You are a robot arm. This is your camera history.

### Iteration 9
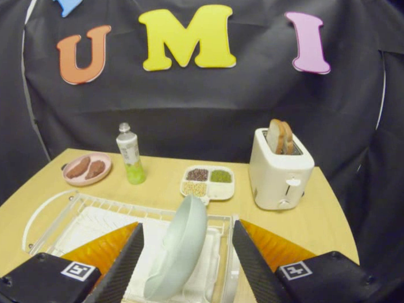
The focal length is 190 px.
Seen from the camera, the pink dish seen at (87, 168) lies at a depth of 0.622 metres.
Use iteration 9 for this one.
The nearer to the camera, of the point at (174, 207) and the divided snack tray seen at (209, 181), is the point at (174, 207).
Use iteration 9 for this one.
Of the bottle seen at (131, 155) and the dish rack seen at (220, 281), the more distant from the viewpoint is the bottle.

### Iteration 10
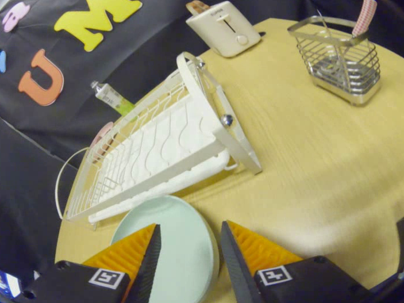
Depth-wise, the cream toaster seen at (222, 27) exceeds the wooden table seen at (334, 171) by 0.214 metres.

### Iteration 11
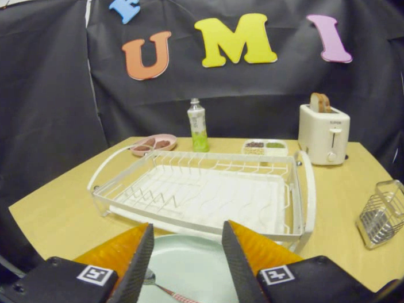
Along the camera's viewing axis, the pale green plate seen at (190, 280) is 0.189 metres out.
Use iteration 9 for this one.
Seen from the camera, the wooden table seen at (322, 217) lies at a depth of 0.407 metres.
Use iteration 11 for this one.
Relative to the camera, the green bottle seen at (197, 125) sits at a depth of 0.644 metres.
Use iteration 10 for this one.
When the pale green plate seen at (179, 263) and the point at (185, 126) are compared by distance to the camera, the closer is the pale green plate seen at (179, 263).
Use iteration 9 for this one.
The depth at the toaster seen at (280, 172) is 0.389 metres.
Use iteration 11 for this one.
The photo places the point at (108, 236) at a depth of 0.285 metres.
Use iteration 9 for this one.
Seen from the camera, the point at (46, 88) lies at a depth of 0.635 metres.
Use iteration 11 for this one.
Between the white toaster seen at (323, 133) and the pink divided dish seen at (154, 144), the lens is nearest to the white toaster.
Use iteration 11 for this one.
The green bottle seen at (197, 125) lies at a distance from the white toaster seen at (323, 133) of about 0.418 metres.
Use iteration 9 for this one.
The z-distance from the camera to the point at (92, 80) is 0.638 metres.
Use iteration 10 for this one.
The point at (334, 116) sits 0.165 metres from the camera.
